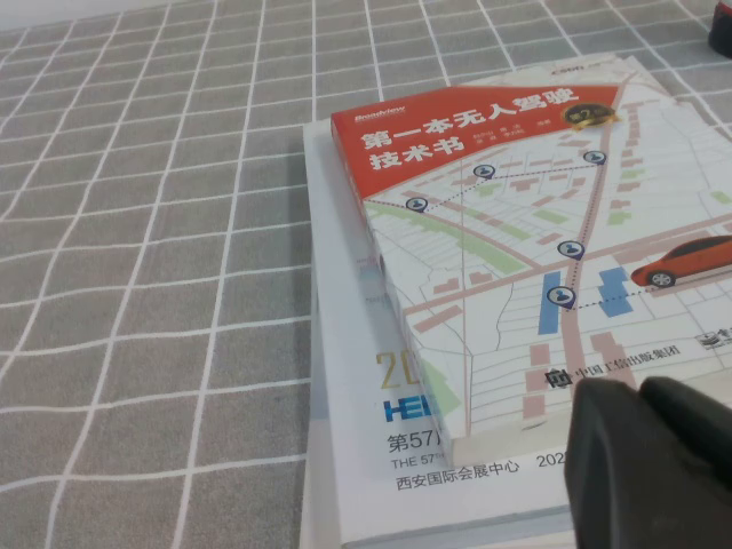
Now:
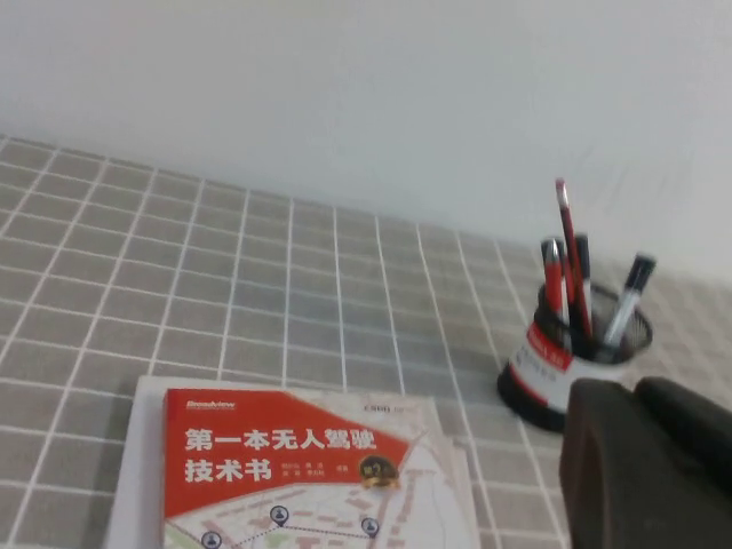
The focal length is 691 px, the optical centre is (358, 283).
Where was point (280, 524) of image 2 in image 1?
[488, 177]
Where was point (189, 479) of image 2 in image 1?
[377, 168]
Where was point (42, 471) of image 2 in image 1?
[236, 221]
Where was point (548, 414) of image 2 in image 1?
out of view
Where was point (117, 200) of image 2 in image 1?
[239, 24]
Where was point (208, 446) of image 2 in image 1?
[388, 142]
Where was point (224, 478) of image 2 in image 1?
[414, 159]
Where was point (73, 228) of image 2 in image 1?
[204, 54]
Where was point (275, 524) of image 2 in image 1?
[482, 178]
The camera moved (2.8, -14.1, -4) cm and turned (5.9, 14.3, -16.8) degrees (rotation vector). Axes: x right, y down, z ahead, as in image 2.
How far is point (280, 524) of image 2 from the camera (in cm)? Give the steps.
In image 1: (488, 177)
Lens distortion: small
Corrected for the turn = (488, 177) rotated by (-5.9, -14.3, 16.8) degrees = (330, 266)
Parallax in y = 266 − 524 = -258 px
Pixels from centre = 266 − 283 = -17 px
Depth = (focal length × move down − pixels from centre × move ahead) ÷ parallax = (691 × (-14.1) − (-17) × (-4)) ÷ (-258) = (-9743.1 − 68) ÷ (-258) = -9811.1 ÷ (-258) = 38.0 cm
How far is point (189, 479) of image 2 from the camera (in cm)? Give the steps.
In image 1: (377, 168)
Lens distortion: small
Corrected for the turn = (377, 168) rotated by (-5.9, -14.3, 16.8) degrees = (228, 223)
Parallax in y = 223 − 479 = -256 px
Pixels from centre = 223 − 283 = -60 px
Depth = (focal length × move down − pixels from centre × move ahead) ÷ parallax = (691 × (-14.1) − (-60) × (-4)) ÷ (-256) = (-9743.1 − 240) ÷ (-256) = -9983.1 ÷ (-256) = 39.0 cm
